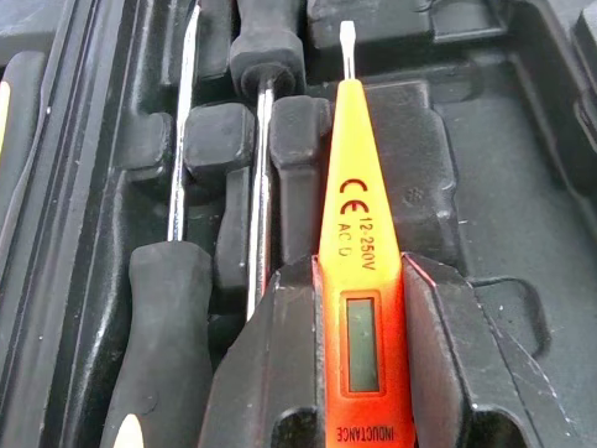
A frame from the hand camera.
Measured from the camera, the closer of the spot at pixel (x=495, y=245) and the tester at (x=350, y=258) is the tester at (x=350, y=258).
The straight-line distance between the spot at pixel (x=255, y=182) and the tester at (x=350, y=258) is 3.5cm.
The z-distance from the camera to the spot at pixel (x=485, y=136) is 13.0cm.
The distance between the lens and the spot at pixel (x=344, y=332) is 8.7cm.
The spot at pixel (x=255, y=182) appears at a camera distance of 11.8cm.
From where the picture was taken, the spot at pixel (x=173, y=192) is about 12.2cm away.
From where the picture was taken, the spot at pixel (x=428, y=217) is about 10.5cm away.
